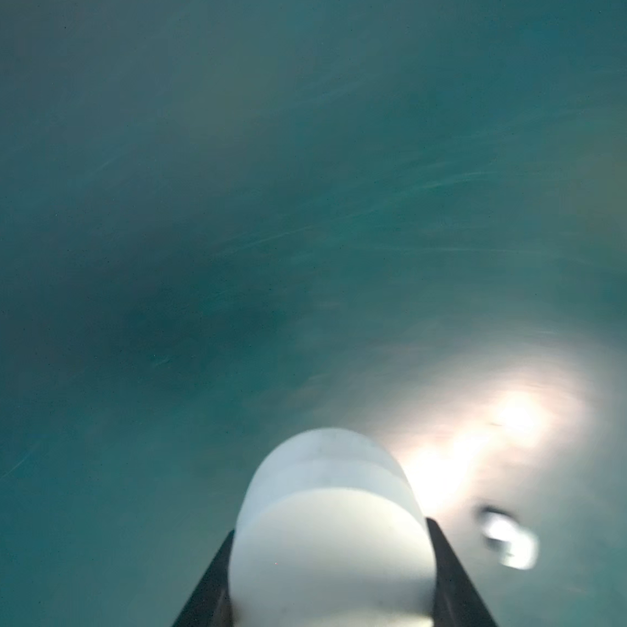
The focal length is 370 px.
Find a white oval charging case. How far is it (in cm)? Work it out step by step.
Pixel: (328, 481)
Endpoints: (236, 527), (427, 527)
Size in the image = 427 − 236 = 191 px
True size ≈ 3.8 cm
Depth = focal length × true size ÷ size in the image = 370 × 3.8 ÷ 191 = 7.4 cm
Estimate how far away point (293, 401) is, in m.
0.187
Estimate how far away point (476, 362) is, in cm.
19.4
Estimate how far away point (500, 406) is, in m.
0.197
